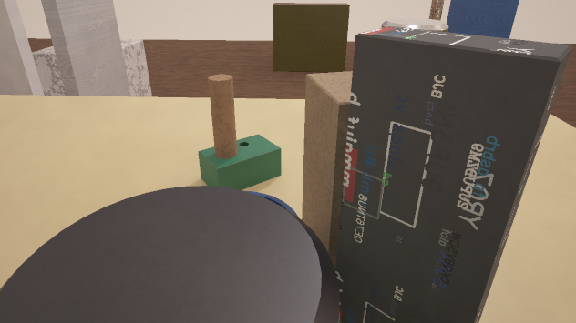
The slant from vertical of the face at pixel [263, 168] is 0 degrees.
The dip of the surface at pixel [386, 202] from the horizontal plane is 90 degrees.
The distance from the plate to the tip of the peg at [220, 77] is 6.7 cm.
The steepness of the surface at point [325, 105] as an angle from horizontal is 90 degrees.
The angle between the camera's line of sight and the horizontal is 29 degrees.
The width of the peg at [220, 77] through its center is 1.9 cm.
